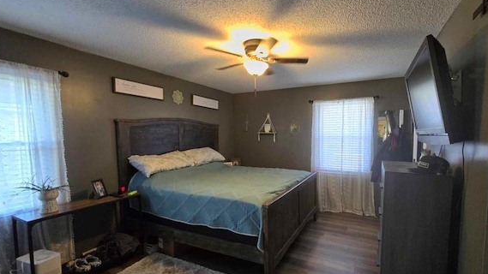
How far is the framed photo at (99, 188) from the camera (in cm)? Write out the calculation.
Edge pixels: (95, 179), (101, 197)
Actual size ≈ 22.8 cm
Apparent size = √((101 − 95)² + (197 − 179)²) = 19 px
Focal length ≈ 220 px
Depth = focal length × actual size ÷ apparent size = 220 × 22.8 ÷ 19 = 264.0 cm
